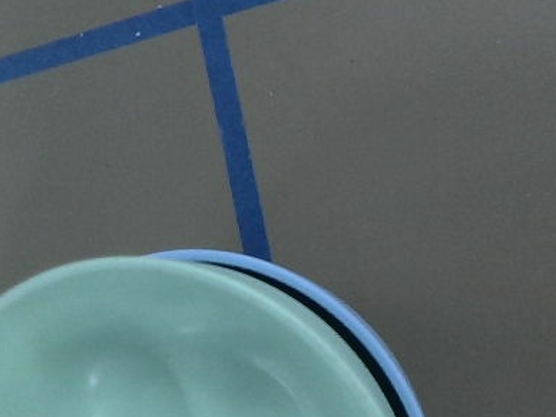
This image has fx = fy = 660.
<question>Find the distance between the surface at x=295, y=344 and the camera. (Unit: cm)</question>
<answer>18.6</answer>
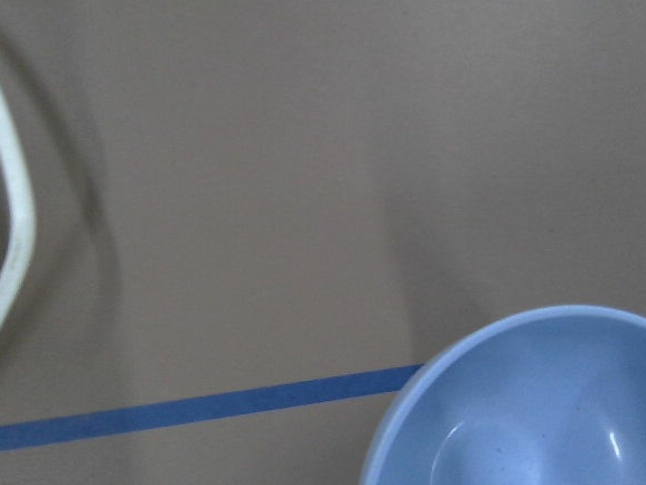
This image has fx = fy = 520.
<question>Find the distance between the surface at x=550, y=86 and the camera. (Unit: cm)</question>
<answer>23.6</answer>
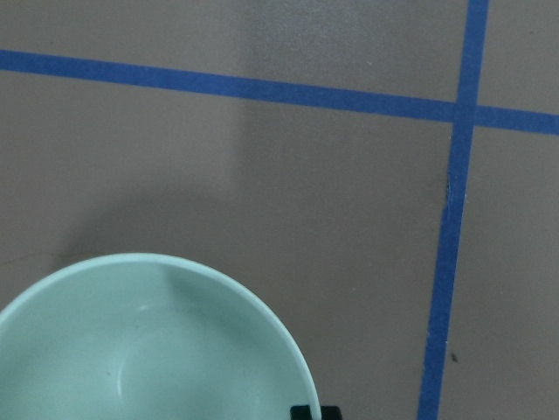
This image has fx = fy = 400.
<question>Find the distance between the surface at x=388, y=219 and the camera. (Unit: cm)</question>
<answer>20.1</answer>
